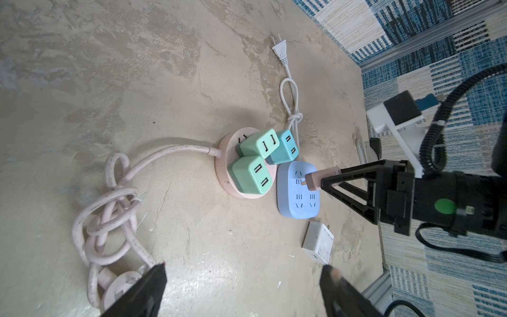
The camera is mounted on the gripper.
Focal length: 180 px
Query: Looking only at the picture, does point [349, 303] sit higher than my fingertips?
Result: No.
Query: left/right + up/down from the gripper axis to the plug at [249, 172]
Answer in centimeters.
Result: It's 0.8 cm to the right and 2.1 cm down in the gripper's frame.
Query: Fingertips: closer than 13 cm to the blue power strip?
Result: no
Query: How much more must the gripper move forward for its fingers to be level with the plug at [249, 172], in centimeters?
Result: Around 11.0 cm to go.
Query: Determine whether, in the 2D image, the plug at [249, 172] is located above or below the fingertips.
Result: In the 2D image, the plug at [249, 172] is above the fingertips.
